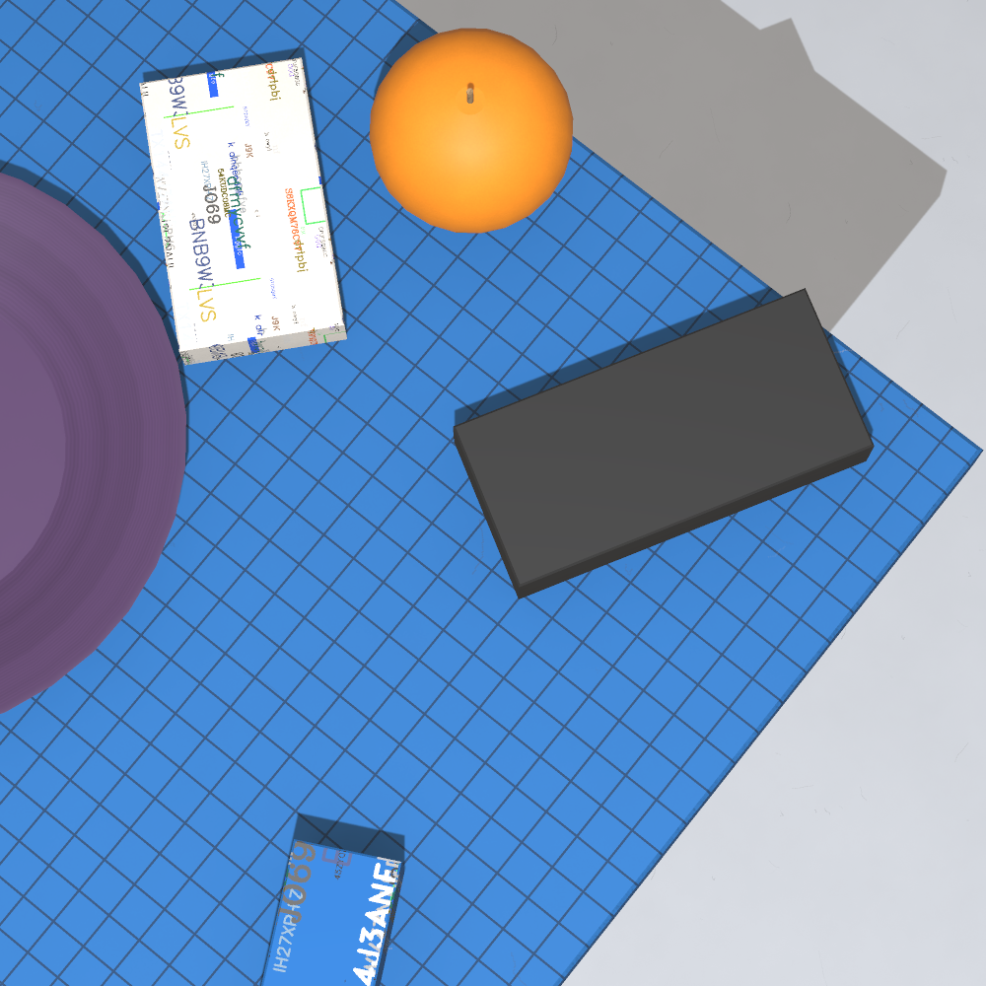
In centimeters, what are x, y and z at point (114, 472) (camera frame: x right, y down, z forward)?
(-14.3, -0.8, 116.6)

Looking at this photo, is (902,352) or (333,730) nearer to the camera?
(333,730)

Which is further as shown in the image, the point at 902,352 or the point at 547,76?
the point at 902,352

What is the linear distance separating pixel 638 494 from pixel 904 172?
0.987 meters

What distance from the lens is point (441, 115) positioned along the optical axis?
113.3cm

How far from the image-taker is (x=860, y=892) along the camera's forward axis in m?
1.985

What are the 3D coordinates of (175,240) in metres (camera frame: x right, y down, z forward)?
(-0.121, -0.096, 1.173)

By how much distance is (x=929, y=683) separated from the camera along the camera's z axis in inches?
79.23

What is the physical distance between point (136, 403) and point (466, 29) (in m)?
0.188

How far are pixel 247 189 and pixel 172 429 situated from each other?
9.7 cm

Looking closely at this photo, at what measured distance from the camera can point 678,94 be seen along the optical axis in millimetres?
2095

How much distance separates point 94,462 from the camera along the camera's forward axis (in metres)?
1.171

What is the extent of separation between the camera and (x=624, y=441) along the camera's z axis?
3.775 feet

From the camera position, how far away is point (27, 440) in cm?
117.7

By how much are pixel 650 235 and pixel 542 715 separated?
19.2 centimetres

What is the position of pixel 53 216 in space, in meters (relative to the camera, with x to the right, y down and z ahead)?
(-0.167, -0.105, 1.177)

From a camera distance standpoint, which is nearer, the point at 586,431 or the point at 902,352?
the point at 586,431

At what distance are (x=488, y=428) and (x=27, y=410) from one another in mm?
178

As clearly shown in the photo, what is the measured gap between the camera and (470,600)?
1.168 m

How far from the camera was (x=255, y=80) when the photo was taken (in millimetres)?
1186

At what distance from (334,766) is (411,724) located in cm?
3.3
